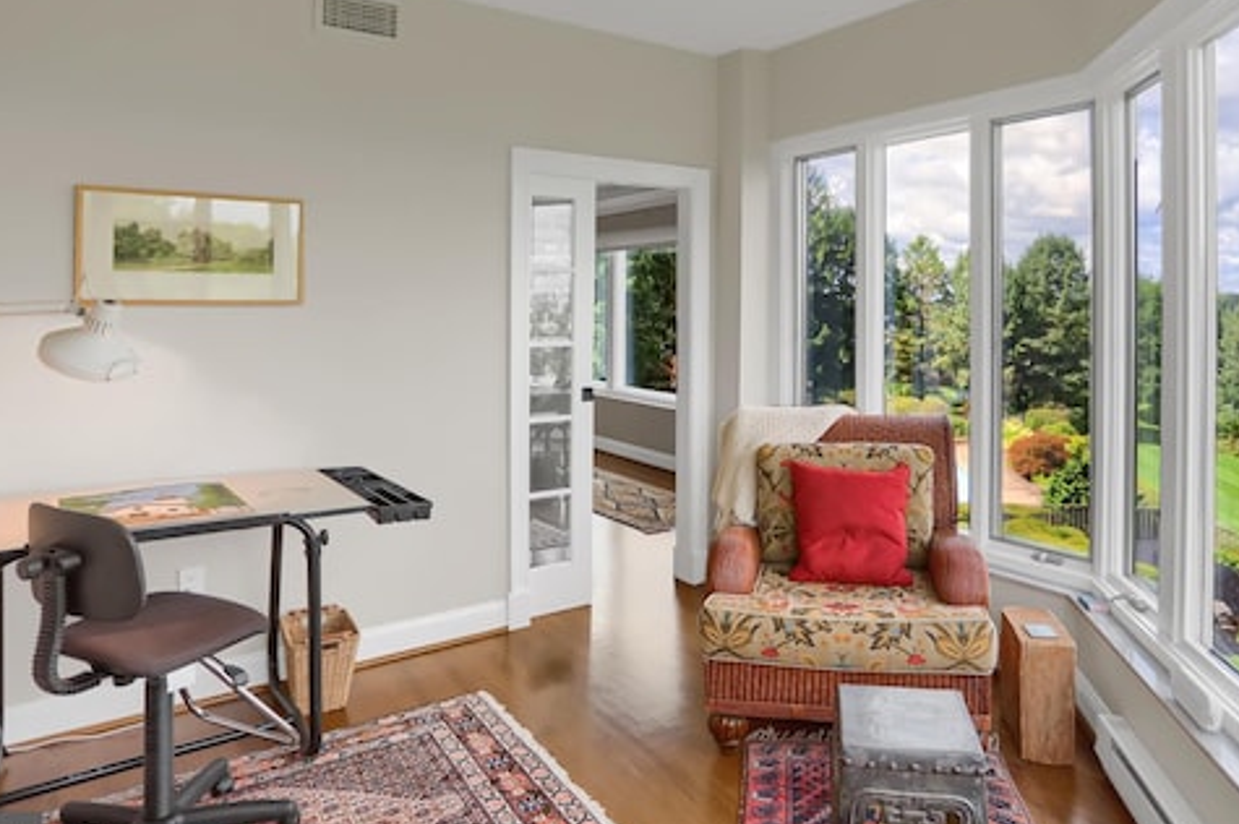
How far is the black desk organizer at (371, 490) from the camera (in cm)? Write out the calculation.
Edge pixels: (321, 468), (425, 520)
Real span ≈ 37.3 cm
Apparent span = √((425 − 321)² + (520 − 468)²) = 116 px
Focal length ≈ 820 px
Depth = focal length × real span ÷ apparent span = 820 × 37.3 ÷ 116 = 263.7 cm
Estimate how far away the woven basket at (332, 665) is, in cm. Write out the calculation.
Edge pixels: (328, 604), (328, 713)
Real span ≈ 37.1 cm
Apparent span = 713 − 604 = 109 px
Depth = focal length × real span ÷ apparent span = 820 × 37.1 ÷ 109 = 279.1 cm
